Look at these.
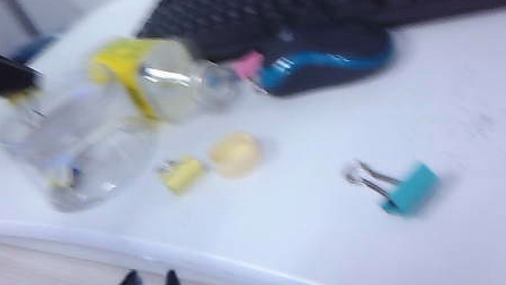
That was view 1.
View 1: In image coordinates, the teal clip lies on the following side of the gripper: right.
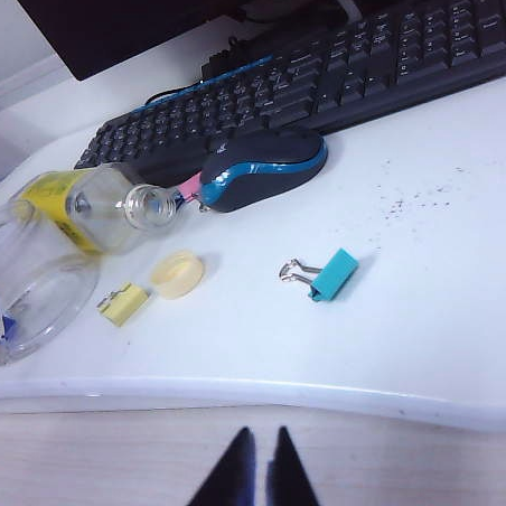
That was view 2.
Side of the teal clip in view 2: right.
